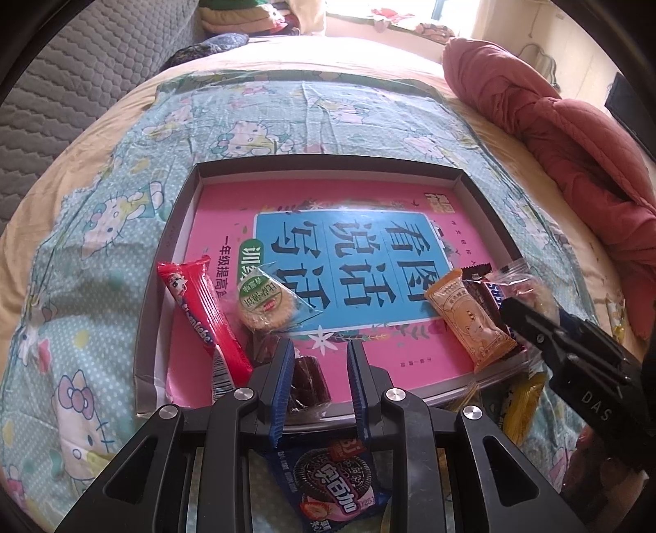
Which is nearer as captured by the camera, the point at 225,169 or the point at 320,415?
the point at 320,415

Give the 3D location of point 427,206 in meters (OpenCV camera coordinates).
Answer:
(0.112, -0.081, 0.247)

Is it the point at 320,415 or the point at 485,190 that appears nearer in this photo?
the point at 320,415

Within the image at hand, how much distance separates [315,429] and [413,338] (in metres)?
0.095

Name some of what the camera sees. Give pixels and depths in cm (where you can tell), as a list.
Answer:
- red candy stick (204, 320): 12.8 cm
- shallow grey box (183, 229): 18.7 cm
- yellow packet (521, 406): 12.2 cm
- round green-label biscuit (266, 306): 14.5 cm
- orange packet (471, 324): 15.6 cm
- Hello Kitty sheet (102, 213)

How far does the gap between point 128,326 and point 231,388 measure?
0.358 feet

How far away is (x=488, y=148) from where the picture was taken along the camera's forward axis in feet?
1.263

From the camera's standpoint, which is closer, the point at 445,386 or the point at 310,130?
the point at 445,386

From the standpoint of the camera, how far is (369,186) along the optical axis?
0.250 meters

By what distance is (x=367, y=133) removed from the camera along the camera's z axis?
1.052 ft

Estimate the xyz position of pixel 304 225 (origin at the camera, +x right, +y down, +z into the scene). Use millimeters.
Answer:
(-16, -48, 212)

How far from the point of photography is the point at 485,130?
0.448m

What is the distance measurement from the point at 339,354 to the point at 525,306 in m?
0.125

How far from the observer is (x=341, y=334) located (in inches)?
6.47

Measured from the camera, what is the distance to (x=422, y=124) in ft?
1.244

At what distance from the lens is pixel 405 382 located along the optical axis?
150mm

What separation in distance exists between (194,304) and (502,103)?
2.690 feet

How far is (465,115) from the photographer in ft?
1.565
